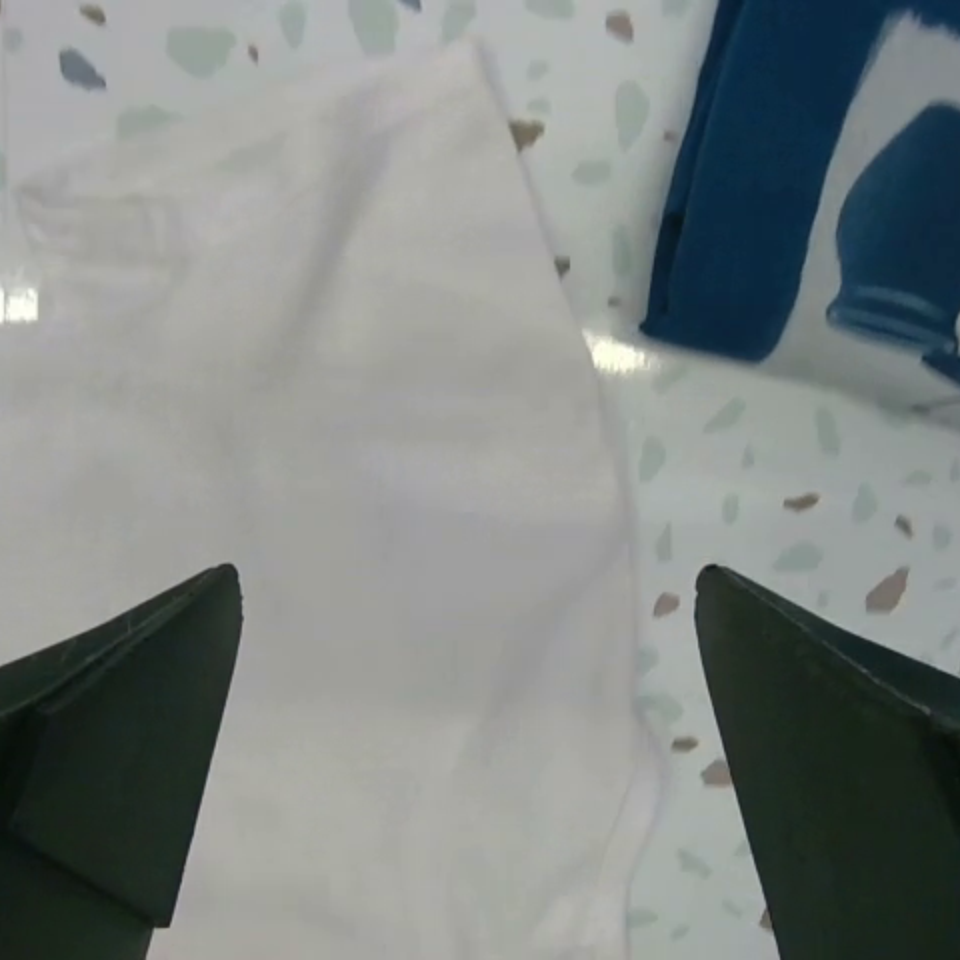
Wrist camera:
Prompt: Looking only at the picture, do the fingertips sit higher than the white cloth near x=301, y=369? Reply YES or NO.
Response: NO

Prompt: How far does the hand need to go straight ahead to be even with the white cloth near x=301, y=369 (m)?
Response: 0.125

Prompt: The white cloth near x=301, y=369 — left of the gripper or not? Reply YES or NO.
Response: YES

